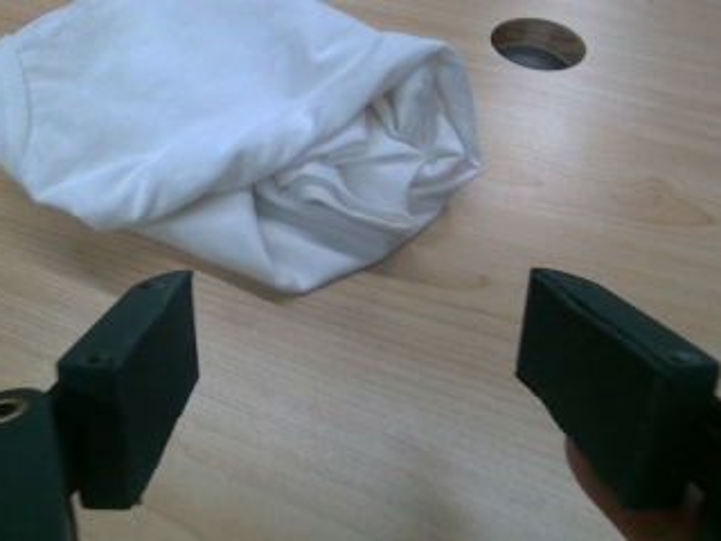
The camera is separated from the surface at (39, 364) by 0.153 m.
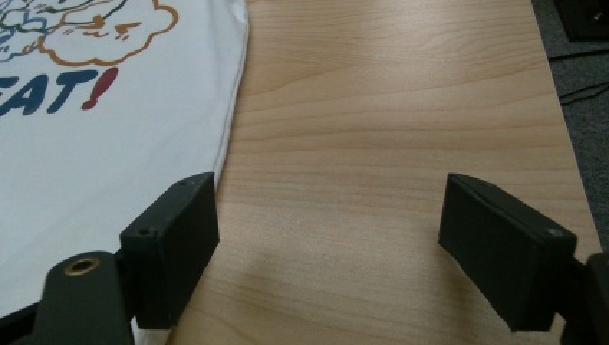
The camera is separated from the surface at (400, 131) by 0.143 m.
